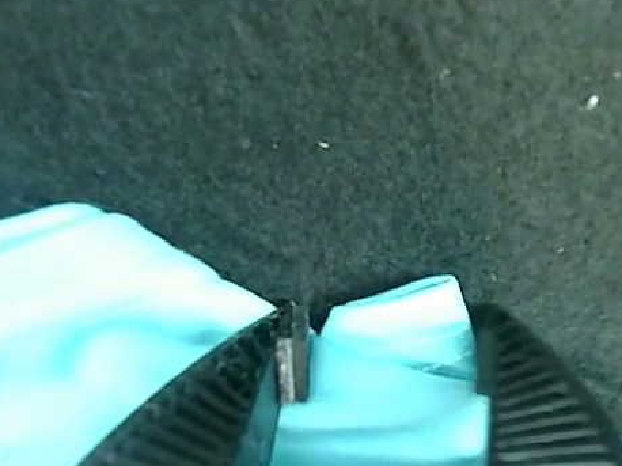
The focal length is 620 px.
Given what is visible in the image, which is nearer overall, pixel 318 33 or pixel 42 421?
pixel 318 33

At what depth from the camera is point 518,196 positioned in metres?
0.12

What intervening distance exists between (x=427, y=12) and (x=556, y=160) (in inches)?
1.48

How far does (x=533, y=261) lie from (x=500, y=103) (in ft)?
0.11

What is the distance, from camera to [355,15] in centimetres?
10.6

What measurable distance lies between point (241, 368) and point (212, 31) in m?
0.06

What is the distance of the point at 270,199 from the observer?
12.4 centimetres

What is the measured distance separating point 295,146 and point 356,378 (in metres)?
0.05

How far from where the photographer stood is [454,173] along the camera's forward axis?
4.66 inches

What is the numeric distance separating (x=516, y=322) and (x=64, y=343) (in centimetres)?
9.1

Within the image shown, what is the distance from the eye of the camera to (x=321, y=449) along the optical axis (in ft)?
0.42

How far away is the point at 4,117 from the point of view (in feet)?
0.40

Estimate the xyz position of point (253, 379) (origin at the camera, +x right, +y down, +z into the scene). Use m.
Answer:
(-0.010, 0.025, 0.108)

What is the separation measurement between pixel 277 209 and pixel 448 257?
3.6cm

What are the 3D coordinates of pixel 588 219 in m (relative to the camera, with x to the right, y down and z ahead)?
(0.055, -0.003, 0.120)

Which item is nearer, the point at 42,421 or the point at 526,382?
the point at 526,382

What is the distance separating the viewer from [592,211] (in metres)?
0.12

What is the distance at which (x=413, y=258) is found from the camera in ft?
0.41

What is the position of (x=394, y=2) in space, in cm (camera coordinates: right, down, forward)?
(1.4, -4.0, 10.5)

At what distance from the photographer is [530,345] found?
111 mm
